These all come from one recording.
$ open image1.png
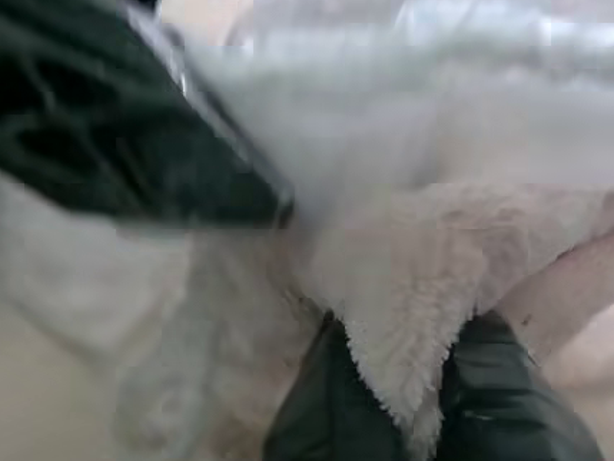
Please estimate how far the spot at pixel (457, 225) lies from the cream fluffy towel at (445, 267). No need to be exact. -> Around 6 mm, point to point.
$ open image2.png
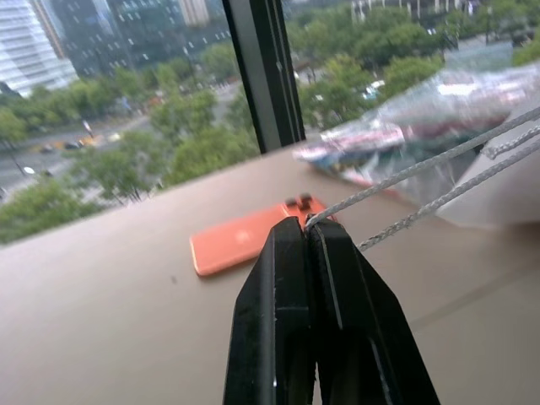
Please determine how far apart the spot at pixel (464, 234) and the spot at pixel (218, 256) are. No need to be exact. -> Just about 239 mm.
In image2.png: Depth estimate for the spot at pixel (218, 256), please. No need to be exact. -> Its depth is about 355 mm.
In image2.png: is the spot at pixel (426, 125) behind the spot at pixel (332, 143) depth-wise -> No
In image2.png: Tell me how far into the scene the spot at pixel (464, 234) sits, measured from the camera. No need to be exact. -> Estimated at 297 mm.
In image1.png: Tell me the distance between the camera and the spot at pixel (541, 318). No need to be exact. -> I'd estimate 88 mm.
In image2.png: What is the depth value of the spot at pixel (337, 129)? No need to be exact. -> Roughly 515 mm from the viewpoint.
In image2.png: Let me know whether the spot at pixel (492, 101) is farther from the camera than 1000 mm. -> No
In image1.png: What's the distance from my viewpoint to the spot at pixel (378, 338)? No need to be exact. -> Roughly 63 mm from the viewpoint.
